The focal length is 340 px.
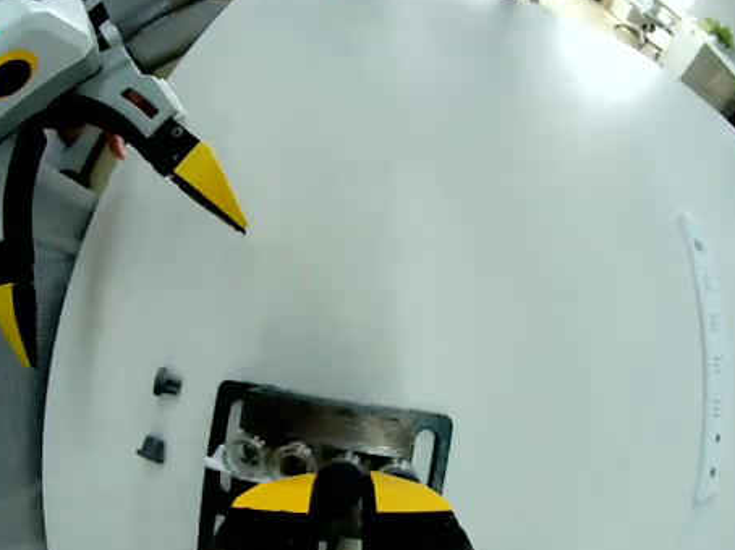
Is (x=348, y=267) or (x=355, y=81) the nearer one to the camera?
(x=348, y=267)

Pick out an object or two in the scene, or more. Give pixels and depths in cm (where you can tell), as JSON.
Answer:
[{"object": "vials", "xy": [243, 456], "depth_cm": 12.9}, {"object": "dark rubber stopper", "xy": [340, 494]}]

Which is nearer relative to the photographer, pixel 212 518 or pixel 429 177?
pixel 212 518

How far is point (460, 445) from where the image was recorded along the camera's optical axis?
7.06 inches

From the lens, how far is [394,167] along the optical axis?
24.8 cm

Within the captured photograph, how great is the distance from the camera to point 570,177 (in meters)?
0.26

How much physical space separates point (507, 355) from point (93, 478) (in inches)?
11.85

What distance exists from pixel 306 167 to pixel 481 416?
0.21 meters

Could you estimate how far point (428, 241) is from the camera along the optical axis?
22.6 centimetres

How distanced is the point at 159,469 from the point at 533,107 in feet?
1.44

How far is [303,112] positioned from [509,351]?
0.24 metres

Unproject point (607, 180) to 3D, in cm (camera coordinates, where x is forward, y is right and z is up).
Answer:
(26.3, 23.1, 9.7)

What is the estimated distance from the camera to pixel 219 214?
6.09 inches

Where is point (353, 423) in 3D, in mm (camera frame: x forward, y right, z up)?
(143, -5, -66)

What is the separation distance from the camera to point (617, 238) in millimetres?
239

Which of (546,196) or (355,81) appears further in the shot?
(355,81)

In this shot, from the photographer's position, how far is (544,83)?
31.2 centimetres

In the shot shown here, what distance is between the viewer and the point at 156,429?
0.17 metres
